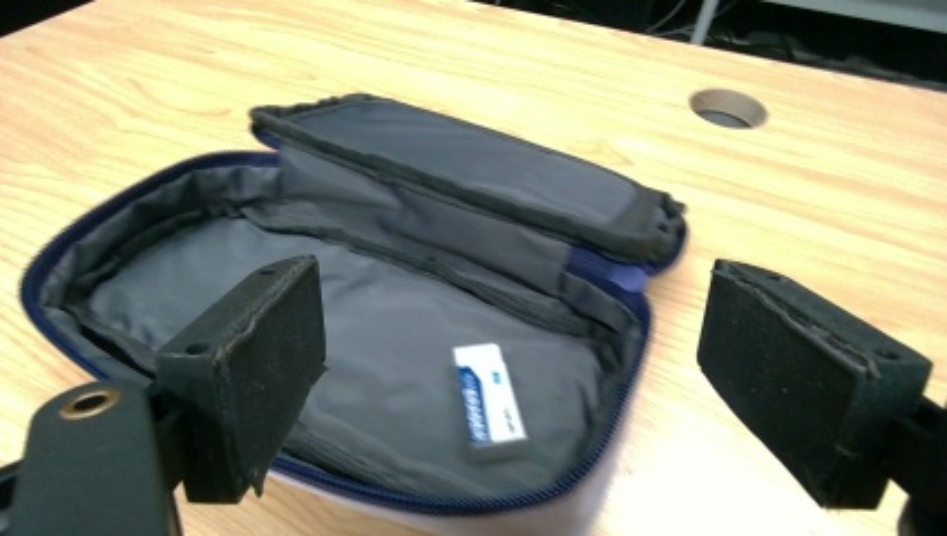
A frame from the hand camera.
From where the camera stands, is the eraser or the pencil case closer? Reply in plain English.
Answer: The eraser is closer to the camera.
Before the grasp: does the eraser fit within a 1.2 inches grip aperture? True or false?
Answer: true
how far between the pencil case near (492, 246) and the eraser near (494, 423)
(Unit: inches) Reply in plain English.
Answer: Best guess: 2.8 inches.
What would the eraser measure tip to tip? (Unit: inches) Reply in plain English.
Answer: Around 1.7 inches long.
